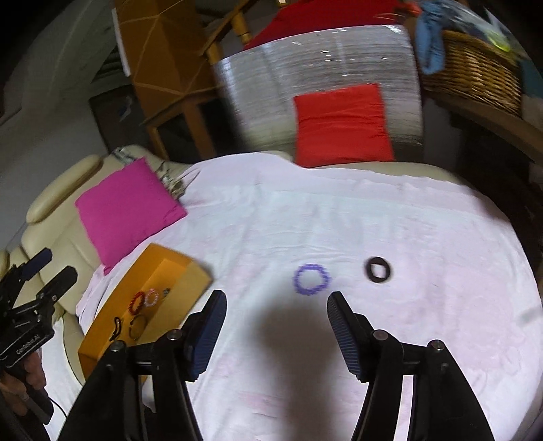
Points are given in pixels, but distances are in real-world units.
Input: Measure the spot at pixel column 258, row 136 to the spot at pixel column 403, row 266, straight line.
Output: 41.1 inches
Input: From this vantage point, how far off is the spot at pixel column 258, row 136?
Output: 42.3 inches
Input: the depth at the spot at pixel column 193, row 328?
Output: 3.1 inches
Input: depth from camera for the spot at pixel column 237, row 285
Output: 14.3 inches
